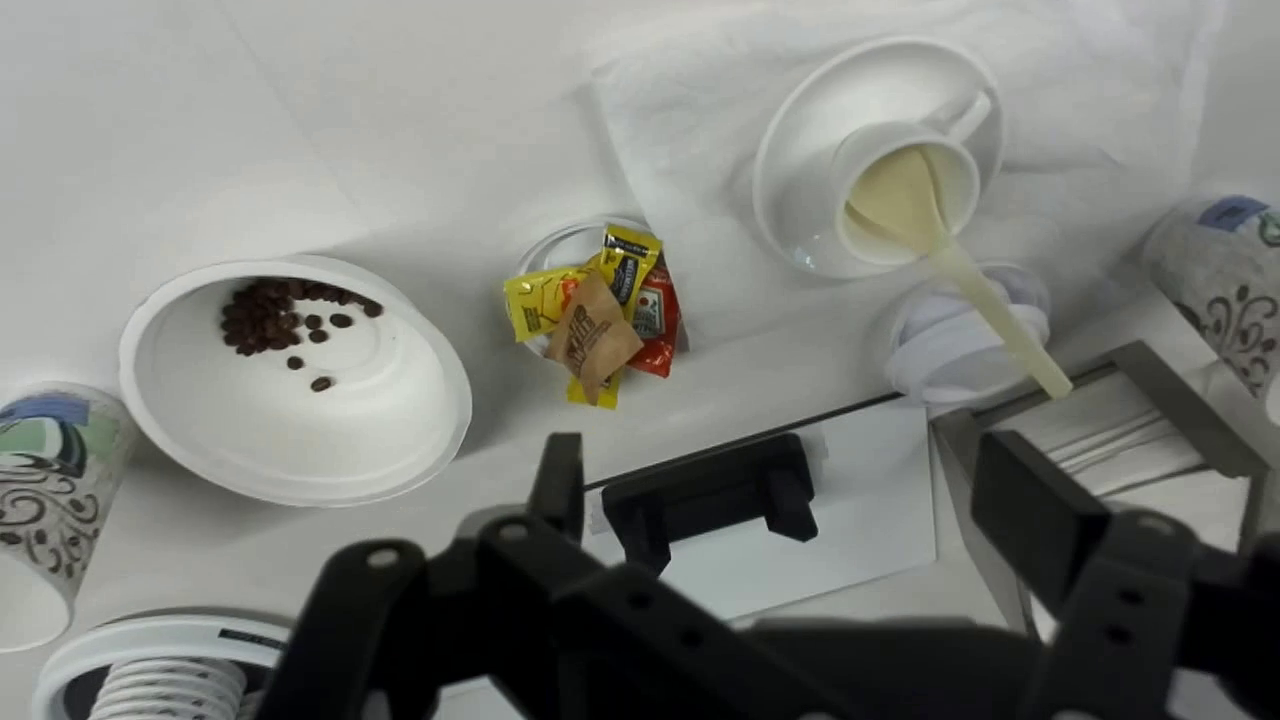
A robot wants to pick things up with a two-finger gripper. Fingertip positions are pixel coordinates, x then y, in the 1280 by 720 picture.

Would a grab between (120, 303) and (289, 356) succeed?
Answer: Yes

